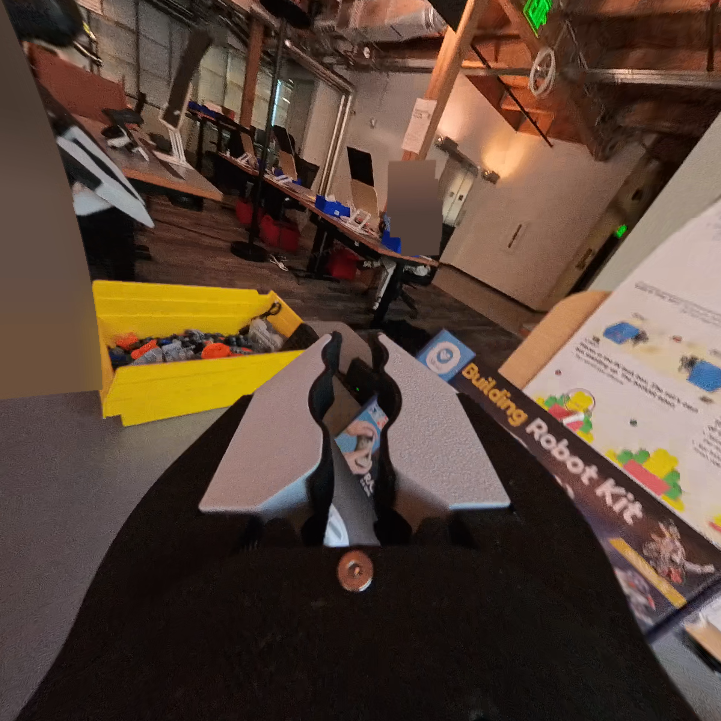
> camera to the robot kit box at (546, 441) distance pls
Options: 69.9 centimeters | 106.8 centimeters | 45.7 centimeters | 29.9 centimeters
29.9 centimeters
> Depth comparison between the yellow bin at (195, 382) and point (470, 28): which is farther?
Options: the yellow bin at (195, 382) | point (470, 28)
point (470, 28)
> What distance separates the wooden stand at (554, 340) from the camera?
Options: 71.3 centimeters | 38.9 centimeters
38.9 centimeters
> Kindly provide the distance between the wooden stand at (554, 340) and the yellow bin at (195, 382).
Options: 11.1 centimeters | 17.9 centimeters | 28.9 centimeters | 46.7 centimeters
46.7 centimeters
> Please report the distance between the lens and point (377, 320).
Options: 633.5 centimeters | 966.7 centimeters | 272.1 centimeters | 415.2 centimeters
272.1 centimeters
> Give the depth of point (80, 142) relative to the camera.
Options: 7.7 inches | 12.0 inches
12.0 inches
